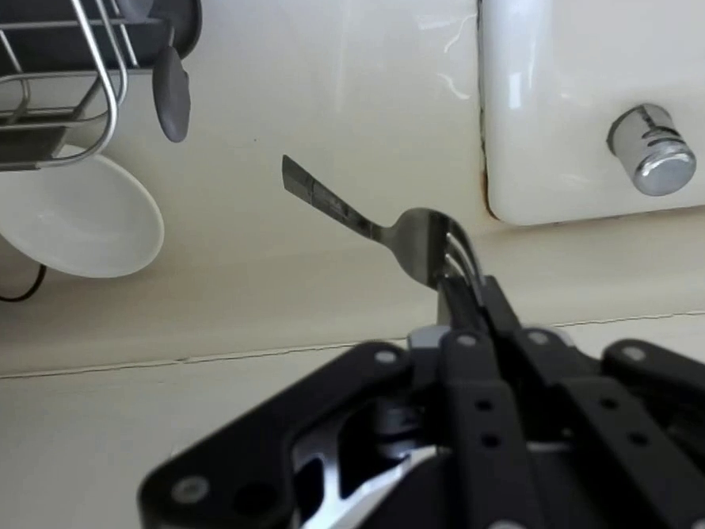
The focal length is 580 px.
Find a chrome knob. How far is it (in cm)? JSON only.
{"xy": [651, 147], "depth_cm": 38.6}
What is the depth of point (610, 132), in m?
0.43
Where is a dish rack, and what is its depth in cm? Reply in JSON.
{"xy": [12, 76], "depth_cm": 36.4}
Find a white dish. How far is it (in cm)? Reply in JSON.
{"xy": [75, 216], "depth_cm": 48.6}
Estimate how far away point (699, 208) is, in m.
0.49
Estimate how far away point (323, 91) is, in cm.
42.0
